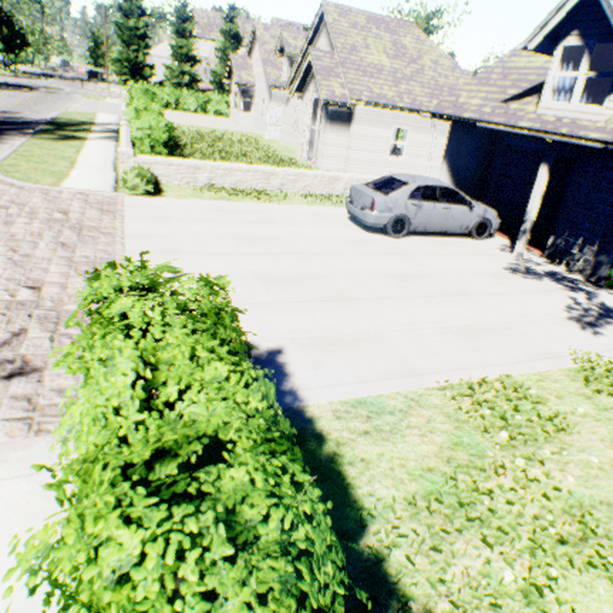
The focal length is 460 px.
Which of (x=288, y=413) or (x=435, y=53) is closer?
(x=288, y=413)

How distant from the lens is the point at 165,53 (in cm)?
7062

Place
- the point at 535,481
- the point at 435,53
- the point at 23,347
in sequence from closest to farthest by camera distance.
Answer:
the point at 535,481 → the point at 23,347 → the point at 435,53

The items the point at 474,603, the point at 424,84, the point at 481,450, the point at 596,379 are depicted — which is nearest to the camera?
the point at 474,603

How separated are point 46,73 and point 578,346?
281 ft

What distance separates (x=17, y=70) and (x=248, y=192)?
220 ft

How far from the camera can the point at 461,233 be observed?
1432cm

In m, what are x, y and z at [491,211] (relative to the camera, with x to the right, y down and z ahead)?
(5.78, -2.97, 13.62)

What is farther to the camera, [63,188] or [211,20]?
[211,20]

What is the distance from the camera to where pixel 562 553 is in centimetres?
397

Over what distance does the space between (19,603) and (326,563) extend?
256cm

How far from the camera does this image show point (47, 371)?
18.4 ft

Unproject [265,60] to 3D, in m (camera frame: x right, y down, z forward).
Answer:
(-2.98, -18.54, 34.18)

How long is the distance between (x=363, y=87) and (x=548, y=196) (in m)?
11.1

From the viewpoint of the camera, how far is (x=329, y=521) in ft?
7.21

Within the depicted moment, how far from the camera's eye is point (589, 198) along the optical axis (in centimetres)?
1145

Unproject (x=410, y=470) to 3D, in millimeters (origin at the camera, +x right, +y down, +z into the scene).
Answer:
(1111, 1720, 4764)

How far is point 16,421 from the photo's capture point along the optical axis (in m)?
4.83

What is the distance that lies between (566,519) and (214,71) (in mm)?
65094

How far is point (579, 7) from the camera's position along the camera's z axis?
1026 cm

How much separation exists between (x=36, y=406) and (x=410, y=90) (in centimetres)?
2245

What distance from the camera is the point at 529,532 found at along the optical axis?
13.7 feet
